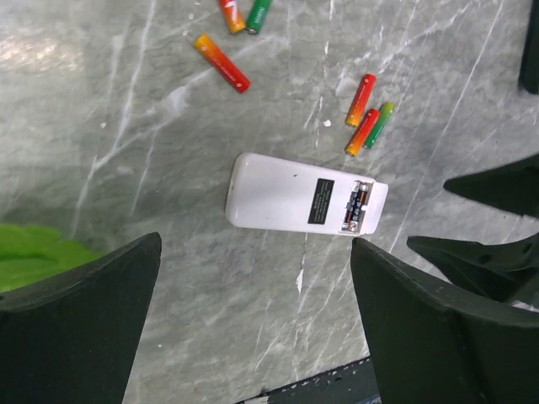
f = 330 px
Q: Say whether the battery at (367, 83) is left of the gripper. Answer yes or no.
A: no
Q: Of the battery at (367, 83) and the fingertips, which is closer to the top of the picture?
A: The battery at (367, 83) is closer to the top edge than the fingertips.
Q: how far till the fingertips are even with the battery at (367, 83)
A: Only counting the approach direction, the battery at (367, 83) is forward of the fingertip plane by 16.5 centimeters.
